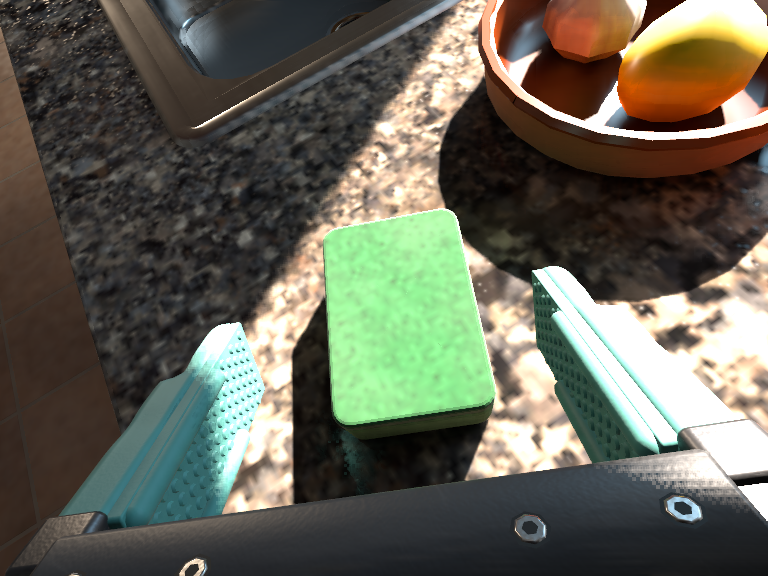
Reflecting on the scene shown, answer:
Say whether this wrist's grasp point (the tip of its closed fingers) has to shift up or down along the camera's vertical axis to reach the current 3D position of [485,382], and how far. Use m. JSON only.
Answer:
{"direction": "down", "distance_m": 0.021}

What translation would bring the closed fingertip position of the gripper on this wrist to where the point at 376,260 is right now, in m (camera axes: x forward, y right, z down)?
(0.054, -0.005, -0.028)

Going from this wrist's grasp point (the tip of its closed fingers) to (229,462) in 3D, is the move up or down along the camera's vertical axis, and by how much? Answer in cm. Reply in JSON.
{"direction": "down", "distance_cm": 3.2}

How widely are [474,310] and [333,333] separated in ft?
0.197

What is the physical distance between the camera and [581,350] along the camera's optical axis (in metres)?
0.102

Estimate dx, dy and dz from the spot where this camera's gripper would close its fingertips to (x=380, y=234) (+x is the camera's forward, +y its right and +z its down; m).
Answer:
(0.060, -0.004, -0.040)

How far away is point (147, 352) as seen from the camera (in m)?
0.242

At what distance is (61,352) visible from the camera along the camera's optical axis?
1.386 metres

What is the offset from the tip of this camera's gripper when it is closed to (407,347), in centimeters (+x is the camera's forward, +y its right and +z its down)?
(3.3, 0.8, 0.9)

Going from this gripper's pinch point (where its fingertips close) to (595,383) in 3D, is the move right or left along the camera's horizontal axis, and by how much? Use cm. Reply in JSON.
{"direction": "right", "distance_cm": 4.1}

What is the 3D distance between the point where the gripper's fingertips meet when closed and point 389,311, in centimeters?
4.2

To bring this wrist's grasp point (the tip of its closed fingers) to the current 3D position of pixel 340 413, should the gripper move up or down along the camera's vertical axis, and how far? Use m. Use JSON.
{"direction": "down", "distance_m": 0.034}

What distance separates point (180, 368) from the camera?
235 millimetres

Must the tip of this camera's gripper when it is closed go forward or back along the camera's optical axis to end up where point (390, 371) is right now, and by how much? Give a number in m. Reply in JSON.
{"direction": "forward", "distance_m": 0.030}

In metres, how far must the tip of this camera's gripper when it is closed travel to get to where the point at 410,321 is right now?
0.039

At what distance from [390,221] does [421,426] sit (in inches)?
3.68

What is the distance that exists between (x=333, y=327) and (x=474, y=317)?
6.0 cm

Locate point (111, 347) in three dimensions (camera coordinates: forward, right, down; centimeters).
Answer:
(24.8, -14.8, 3.2)

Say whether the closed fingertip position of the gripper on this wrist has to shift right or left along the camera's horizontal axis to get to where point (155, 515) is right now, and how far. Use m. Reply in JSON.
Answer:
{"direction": "left", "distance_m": 0.048}

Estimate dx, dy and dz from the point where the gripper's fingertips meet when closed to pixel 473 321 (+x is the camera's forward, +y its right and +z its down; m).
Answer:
(0.034, 0.035, -0.001)
